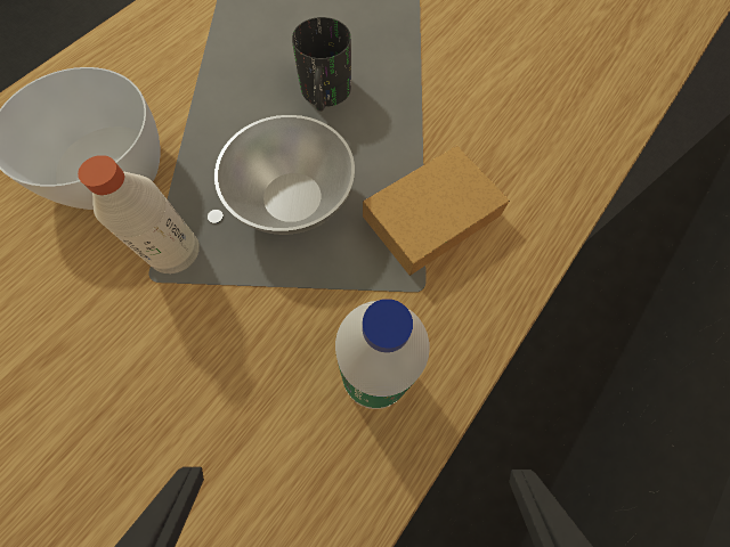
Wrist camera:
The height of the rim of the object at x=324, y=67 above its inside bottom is 7 centimetres.
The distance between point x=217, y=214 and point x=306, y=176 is 11 centimetres.
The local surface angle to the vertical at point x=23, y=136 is 11 deg.
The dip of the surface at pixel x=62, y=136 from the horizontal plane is 67 deg.
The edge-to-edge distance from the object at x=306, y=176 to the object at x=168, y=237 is 4 centimetres.
